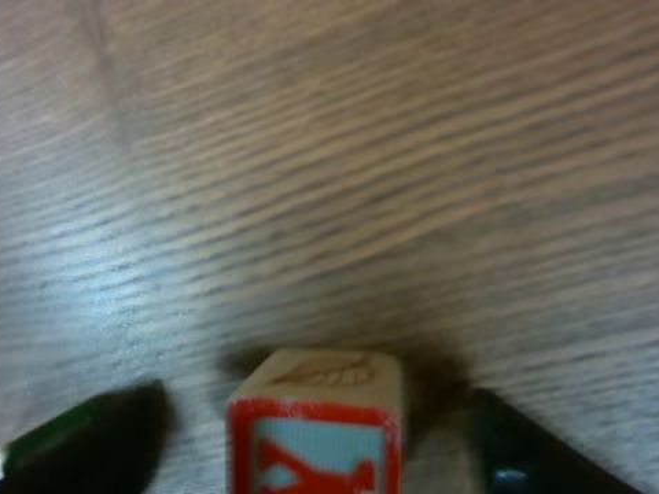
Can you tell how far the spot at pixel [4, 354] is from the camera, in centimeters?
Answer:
11.8 centimeters
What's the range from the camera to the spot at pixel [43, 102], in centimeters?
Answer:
11.2 centimeters
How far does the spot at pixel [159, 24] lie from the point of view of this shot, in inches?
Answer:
4.2 inches
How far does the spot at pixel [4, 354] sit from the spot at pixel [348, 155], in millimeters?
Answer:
107 millimeters
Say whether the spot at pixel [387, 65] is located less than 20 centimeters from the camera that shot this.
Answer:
Yes
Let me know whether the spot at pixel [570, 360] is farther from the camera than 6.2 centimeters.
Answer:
Yes
